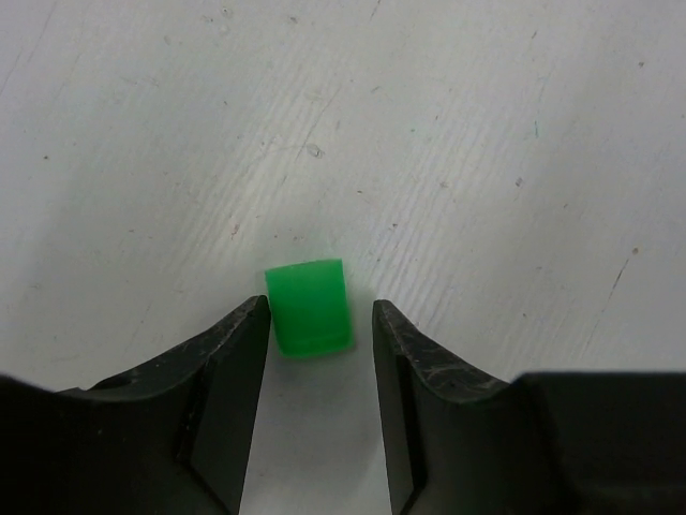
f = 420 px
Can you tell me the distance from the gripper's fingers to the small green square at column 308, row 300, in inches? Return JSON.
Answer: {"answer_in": 0.4}
